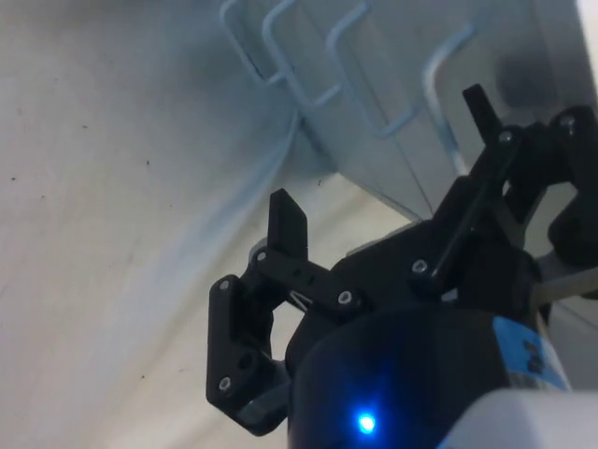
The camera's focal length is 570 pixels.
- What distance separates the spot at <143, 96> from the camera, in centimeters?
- That's 45.1 centimeters.
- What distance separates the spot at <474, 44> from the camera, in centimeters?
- That's 21.5 centimeters.
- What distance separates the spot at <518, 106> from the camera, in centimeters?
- That's 22.0 centimeters.
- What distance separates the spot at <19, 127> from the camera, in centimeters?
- That's 42.0 centimeters.
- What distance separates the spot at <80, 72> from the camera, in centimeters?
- That's 42.3 centimeters.
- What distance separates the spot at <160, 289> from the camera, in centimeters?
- That's 52.6 centimeters.
